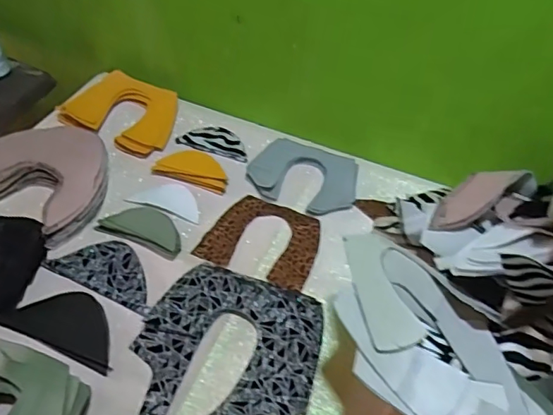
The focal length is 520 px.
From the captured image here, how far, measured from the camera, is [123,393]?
54.1 cm

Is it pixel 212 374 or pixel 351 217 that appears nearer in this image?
pixel 212 374

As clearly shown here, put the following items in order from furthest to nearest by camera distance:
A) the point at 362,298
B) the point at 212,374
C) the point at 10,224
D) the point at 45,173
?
the point at 45,173 → the point at 10,224 → the point at 212,374 → the point at 362,298

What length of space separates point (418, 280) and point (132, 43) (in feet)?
1.92

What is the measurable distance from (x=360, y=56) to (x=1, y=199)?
509mm

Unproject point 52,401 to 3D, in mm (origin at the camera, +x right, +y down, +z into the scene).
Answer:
(-213, 185, 493)

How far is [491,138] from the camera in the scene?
69.5cm

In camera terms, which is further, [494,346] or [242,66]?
[242,66]

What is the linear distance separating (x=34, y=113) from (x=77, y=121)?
0.15m

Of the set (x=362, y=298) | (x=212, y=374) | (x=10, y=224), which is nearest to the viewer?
(x=362, y=298)

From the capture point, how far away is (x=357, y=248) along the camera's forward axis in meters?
0.49

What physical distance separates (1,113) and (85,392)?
53.2 centimetres

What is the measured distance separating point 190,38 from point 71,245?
1.117 feet

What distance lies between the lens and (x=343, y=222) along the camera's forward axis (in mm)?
692

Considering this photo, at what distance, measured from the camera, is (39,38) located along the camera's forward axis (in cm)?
90.3

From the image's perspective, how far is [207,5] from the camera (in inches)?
28.04

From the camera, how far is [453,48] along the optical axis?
628 mm

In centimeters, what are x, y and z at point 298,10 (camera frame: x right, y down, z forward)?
(2.9, -25.3, 66.8)

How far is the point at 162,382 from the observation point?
1.788 feet

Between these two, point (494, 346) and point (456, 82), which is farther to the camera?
point (456, 82)

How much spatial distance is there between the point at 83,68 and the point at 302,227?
495mm

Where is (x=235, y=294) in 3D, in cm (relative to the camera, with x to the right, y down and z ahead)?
(-4.7, 10.1, 60.4)

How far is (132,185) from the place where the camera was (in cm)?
72.5
